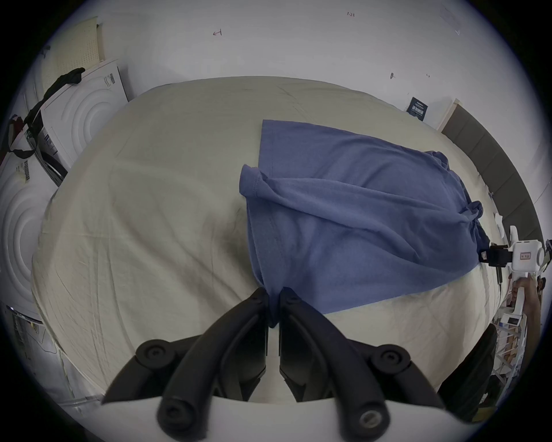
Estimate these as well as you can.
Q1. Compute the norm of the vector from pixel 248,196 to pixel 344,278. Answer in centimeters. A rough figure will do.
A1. 14 centimeters.

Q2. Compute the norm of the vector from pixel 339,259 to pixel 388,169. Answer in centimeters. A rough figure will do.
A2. 21 centimeters.

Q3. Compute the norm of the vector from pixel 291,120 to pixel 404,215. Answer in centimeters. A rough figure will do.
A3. 29 centimeters.

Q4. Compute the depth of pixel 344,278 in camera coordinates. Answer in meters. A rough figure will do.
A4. 0.16 meters.

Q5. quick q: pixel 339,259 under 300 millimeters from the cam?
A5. Yes.

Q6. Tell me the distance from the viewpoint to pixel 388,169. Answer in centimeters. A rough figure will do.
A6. 25 centimeters.

